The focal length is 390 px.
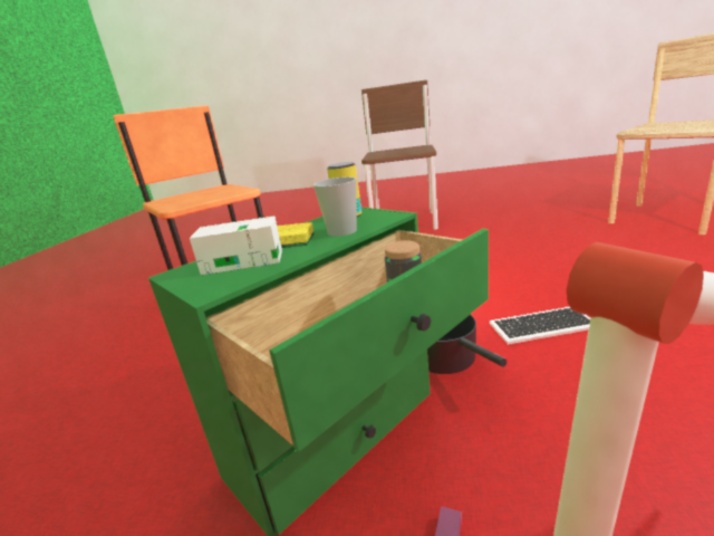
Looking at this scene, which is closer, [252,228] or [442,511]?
[252,228]

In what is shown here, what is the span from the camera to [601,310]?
32.6 cm

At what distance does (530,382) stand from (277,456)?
706 millimetres

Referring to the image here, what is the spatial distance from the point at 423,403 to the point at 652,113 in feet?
7.004

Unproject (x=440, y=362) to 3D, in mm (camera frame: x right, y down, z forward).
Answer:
(238, 270, 1113)

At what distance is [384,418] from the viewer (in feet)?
3.001

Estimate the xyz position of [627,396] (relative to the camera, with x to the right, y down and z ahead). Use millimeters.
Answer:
(235, 112, 337)

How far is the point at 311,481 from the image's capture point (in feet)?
2.557

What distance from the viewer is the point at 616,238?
74.23 inches

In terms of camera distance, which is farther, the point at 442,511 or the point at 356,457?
the point at 356,457

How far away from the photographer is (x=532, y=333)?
48.32 inches

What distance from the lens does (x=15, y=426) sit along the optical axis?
116.3 cm

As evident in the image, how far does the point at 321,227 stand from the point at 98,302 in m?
1.701

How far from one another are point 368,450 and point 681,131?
1.951 meters

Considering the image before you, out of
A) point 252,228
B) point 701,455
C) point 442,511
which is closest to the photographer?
point 252,228

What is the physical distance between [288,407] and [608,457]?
33.7 centimetres

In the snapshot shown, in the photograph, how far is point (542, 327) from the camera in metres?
1.248

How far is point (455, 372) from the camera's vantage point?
44.26 inches

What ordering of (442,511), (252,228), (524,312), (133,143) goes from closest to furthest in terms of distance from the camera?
(252,228) → (442,511) → (524,312) → (133,143)

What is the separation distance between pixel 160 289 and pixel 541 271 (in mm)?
1497

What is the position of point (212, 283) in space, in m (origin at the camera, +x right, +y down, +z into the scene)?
(-0.238, 0.025, 0.640)

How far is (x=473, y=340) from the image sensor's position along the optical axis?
1123 millimetres
